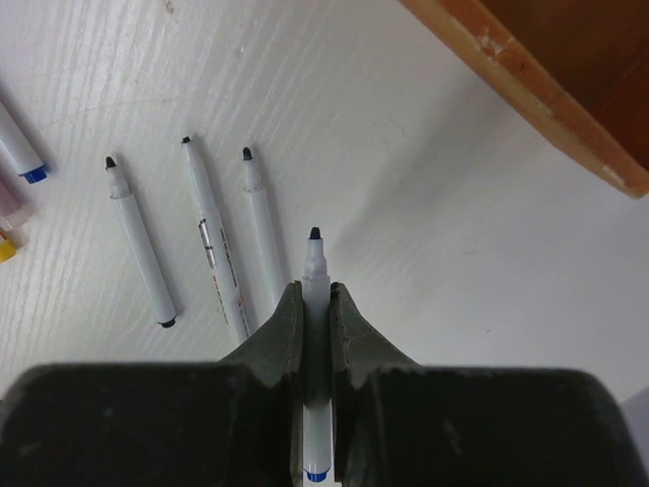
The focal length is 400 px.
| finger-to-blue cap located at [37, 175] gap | 12.1 cm |
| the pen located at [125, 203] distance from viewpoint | 16.1 cm |
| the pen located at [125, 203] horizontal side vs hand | left |
